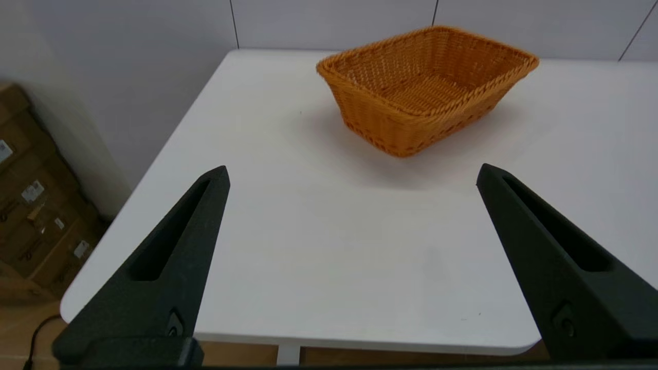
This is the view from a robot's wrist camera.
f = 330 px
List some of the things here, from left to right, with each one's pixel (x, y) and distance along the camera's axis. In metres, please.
1. brown cardboard box: [18, 134], 0.835 m
2. brown cardboard box: [53, 183], 0.949 m
3. brown cardboard box: [64, 277], 1.026 m
4. brown wicker basket: [405, 94], 0.562 m

